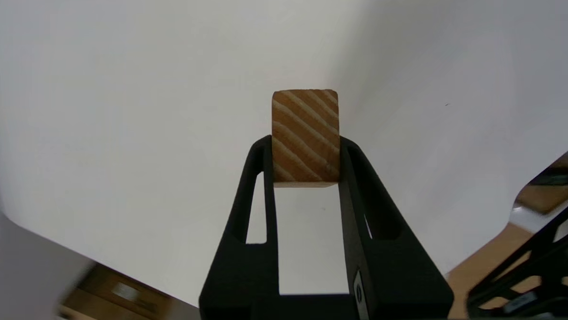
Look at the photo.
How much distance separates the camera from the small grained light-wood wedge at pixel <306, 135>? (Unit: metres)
About 0.112 metres
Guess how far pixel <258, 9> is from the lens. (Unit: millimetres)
About 245 millimetres
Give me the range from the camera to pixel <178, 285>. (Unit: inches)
About 20.1 inches
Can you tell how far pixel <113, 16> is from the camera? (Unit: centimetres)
About 27.5 centimetres
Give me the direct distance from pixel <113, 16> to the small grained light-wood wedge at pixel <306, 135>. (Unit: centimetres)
About 26.0 centimetres
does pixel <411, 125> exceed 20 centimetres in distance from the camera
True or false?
True
